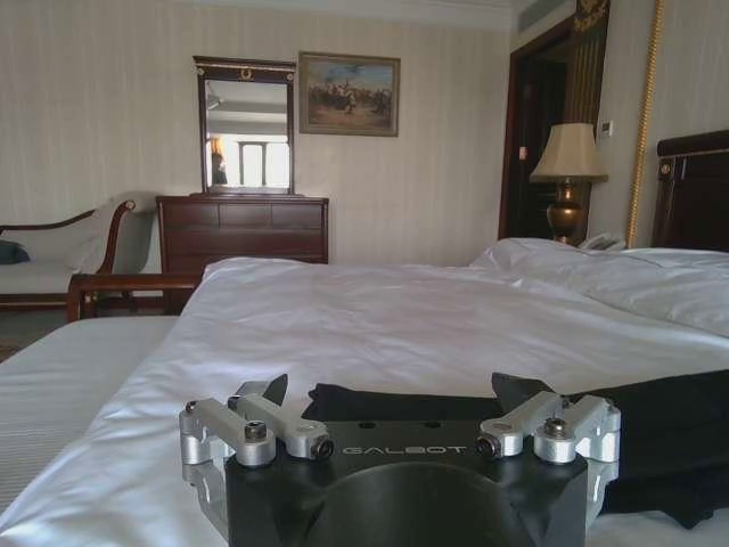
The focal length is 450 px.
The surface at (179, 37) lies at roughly 10.7 feet from the camera.
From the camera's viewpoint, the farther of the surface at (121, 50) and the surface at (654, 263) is the surface at (121, 50).
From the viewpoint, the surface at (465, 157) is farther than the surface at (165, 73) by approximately 1.8 feet.
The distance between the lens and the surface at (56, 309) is 10.3 feet.
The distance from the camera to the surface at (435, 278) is 4.8 feet.
